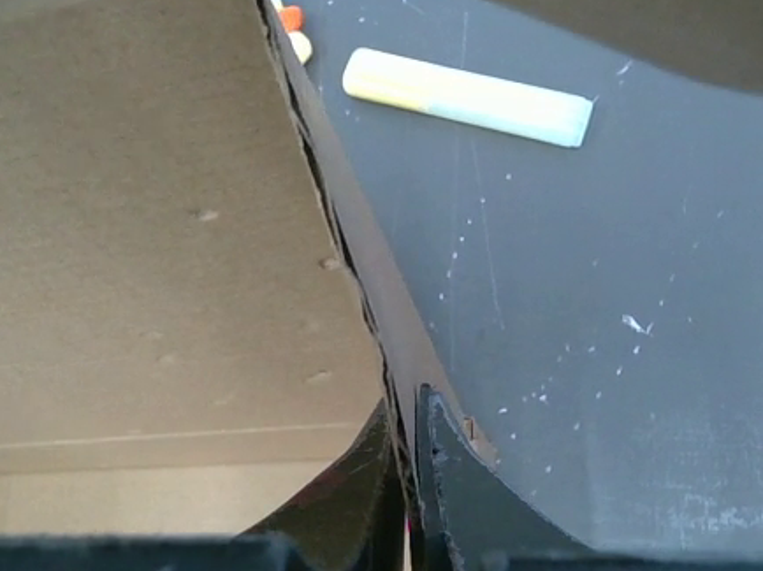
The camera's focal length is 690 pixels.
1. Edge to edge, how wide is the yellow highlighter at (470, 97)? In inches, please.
0.9 in
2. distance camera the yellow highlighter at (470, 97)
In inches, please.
12.3 in
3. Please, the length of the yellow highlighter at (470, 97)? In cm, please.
11.6 cm
